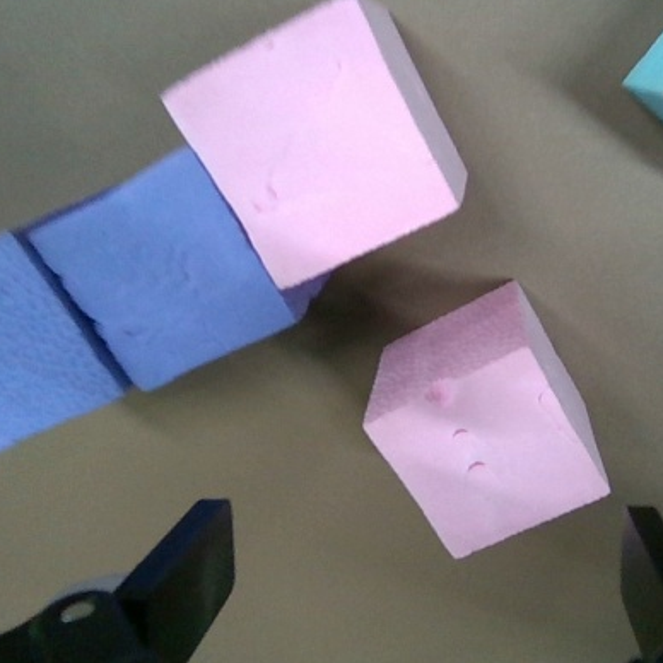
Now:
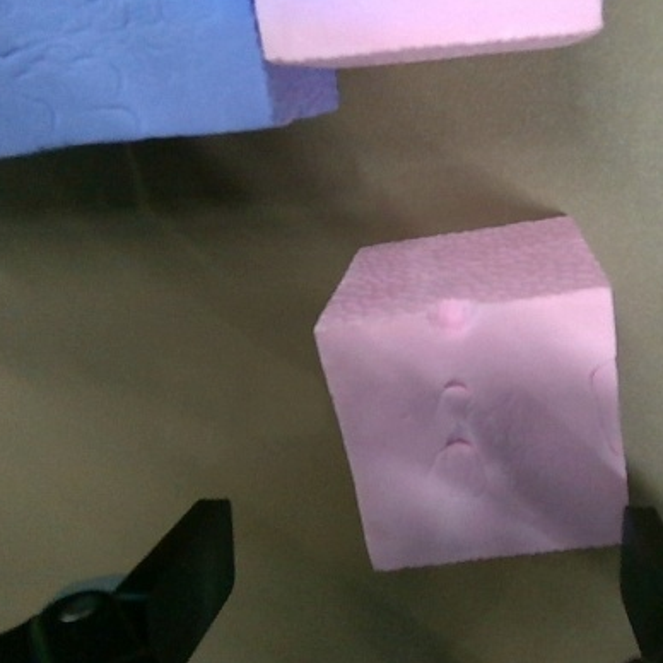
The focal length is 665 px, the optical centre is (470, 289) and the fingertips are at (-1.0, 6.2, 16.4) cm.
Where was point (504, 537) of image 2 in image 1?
[528, 514]
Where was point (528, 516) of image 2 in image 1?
[537, 497]
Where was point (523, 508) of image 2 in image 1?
[532, 493]
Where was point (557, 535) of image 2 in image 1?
[562, 503]
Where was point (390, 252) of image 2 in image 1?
[403, 346]
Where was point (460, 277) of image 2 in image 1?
[444, 359]
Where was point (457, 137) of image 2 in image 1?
[420, 255]
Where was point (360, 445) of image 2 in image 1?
[417, 485]
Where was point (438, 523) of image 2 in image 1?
[483, 518]
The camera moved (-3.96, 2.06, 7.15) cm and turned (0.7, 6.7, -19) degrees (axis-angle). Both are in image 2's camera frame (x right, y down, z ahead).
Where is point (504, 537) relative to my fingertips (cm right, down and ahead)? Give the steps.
Same point in image 1: (528, 514)
Lens distortion: small
Without the rotation = (528, 514) rotated by (-0.7, -6.7, 19) degrees = (373, 518)
Parallax in x = 373 - 504 = -131 px
Pixels from centre = 373 - 470 = -97 px
Depth = (focal length · move right - pixels from centre · move ahead) / parallax = (665 · (-3.96) - (-97) · 7.15) / (-131) = (-2633.4 - (-693.55)) / (-131) = -1939.85 / (-131) = 14.8 cm
Right of the camera = (x - centre x) · depth / focal length = (504 - 470) · 14.8 / 665 = 0.8 cm
Down from the camera = (y - centre y) · depth / focal length = (537 - 289) · 14.8 / 665 = 5.5 cm
Offset = (right, down, depth) - fingertips = (0.8, 5.5, 14.8) - (-1.0, 6.2, 16.4) = (1.8, -0.7, -1.6) cm
Between the fingers? yes
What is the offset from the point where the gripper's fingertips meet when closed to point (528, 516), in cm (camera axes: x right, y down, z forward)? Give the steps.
Same point in image 1: (537, 497)
Lens distortion: small
Without the rotation = (537, 497) rotated by (-0.7, -6.7, 19) degrees = (388, 504)
Parallax in x = 388 - 528 = -140 px
Pixels from centre = 388 - 470 = -82 px
Depth = (focal length · move right - pixels from centre · move ahead) / parallax = (665 · (-3.96) - (-82) · 7.15) / (-140) = (-2633.4 - (-586.3)) / (-140) = -2047.1 / (-140) = 14.6 cm
Right of the camera = (x - centre x) · depth / focal length = (528 - 470) · 14.6 / 665 = 1.3 cm
Down from the camera = (y - centre y) · depth / focal length = (516 - 289) · 14.6 / 665 = 5.0 cm
Offset = (right, down, depth) - fingertips = (1.3, 5.0, 14.6) - (-1.0, 6.2, 16.4) = (2.3, -1.2, -1.8) cm
Between the fingers? maybe
